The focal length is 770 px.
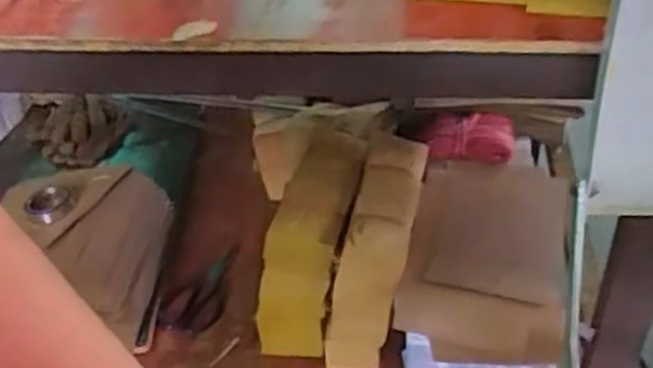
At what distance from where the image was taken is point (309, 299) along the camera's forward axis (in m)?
1.011

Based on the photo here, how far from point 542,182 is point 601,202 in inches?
18.91

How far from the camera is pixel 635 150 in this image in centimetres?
57.3

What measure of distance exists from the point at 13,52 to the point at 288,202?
1.334 feet

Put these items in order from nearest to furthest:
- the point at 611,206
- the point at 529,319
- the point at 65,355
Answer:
the point at 65,355
the point at 611,206
the point at 529,319

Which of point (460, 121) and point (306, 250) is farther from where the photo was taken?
point (460, 121)

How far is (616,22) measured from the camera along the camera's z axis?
0.522 meters

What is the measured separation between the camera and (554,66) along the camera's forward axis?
72.3 cm

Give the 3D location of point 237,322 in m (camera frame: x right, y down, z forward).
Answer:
(-0.135, 0.211, 1.154)

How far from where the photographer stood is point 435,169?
1102 mm

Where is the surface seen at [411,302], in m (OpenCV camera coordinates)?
(0.103, 0.144, 0.928)

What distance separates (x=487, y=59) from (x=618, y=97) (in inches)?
7.62

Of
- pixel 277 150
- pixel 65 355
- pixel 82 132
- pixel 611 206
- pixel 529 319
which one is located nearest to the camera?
pixel 65 355

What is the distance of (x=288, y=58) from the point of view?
29.33 inches

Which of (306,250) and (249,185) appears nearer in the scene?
(306,250)

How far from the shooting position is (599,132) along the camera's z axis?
1.856ft

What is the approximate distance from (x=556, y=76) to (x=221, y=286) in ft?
2.108

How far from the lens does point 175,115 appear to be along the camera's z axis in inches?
58.95

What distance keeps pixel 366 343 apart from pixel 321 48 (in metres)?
0.449

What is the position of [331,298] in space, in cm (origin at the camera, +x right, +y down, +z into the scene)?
(0.7, 15.0, 99.9)

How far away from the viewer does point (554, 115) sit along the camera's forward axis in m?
1.178

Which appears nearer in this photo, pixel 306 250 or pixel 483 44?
pixel 483 44

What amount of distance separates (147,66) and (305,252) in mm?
320
